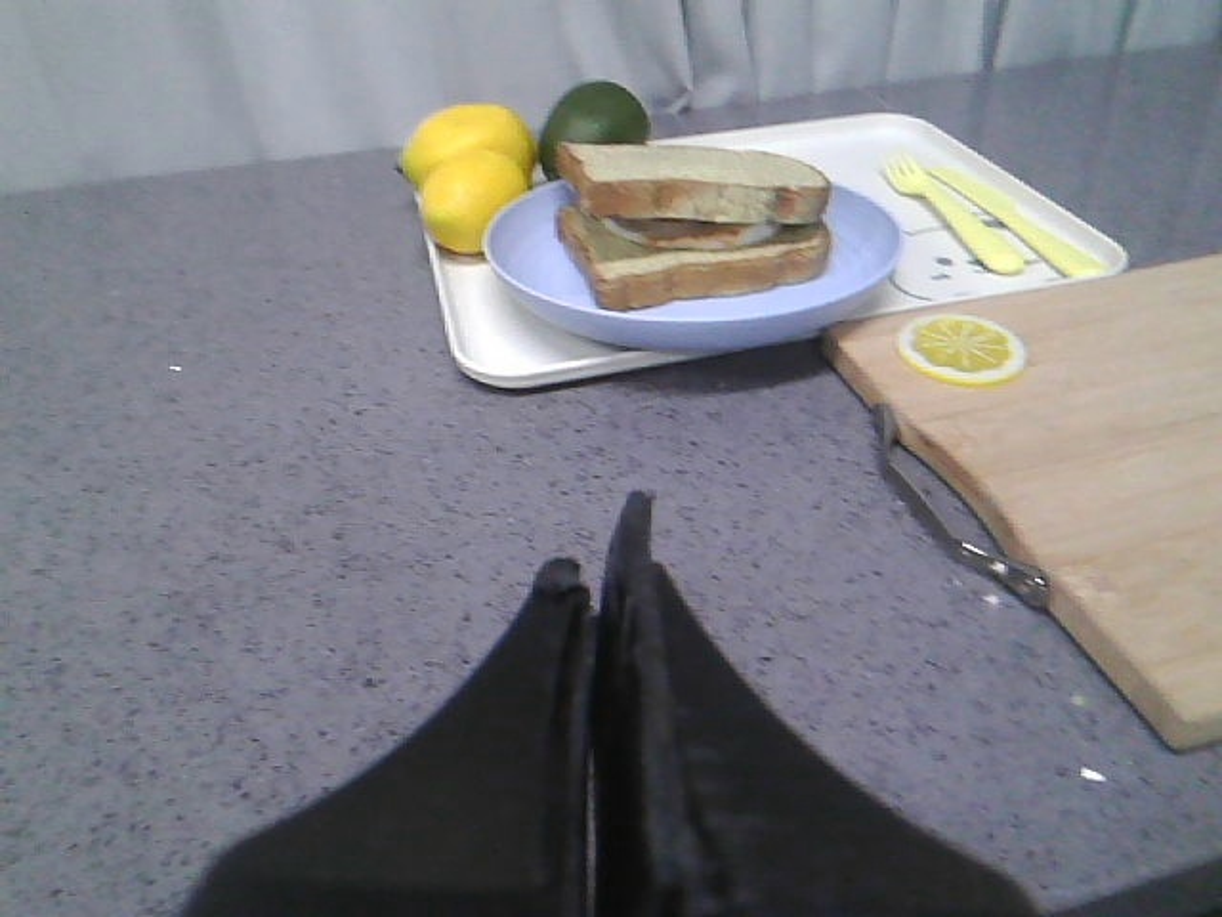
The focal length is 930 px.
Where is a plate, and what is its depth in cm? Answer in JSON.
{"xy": [527, 256], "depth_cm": 53.8}
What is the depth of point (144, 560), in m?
0.37
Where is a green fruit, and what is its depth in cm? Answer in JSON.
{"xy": [596, 113], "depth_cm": 59.8}
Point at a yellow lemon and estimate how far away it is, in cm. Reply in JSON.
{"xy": [472, 125], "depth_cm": 58.7}
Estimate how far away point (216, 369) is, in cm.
48.5
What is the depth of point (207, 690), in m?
0.32
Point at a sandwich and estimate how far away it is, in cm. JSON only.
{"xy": [663, 224], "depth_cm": 49.6}
